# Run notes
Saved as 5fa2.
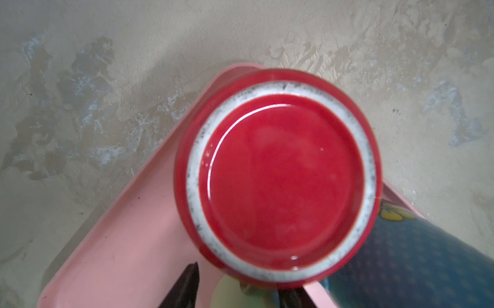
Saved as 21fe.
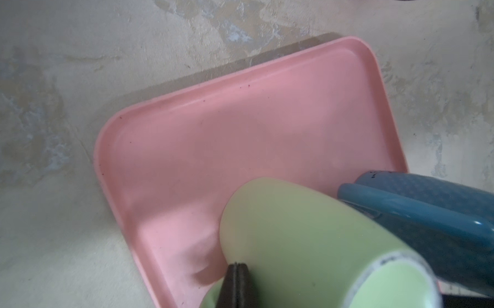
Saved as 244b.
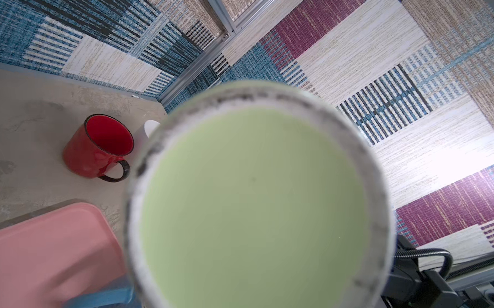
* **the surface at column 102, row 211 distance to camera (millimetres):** 338
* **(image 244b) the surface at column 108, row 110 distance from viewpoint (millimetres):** 471
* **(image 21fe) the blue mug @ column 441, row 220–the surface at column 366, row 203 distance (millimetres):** 39
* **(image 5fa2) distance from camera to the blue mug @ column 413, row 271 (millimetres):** 88
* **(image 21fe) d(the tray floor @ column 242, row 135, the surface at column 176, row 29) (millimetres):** 95
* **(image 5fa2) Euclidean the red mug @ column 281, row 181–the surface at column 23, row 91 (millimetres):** 218
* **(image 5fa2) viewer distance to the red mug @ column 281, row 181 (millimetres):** 71
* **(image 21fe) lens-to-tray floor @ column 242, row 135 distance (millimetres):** 159
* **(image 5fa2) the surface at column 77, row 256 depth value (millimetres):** 143
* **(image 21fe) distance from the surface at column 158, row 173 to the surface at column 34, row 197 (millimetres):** 76
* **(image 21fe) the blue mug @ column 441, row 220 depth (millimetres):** 124
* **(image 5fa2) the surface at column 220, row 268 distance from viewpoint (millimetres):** 71
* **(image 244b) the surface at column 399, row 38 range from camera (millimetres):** 559
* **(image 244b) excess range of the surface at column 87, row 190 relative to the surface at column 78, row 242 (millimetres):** 51
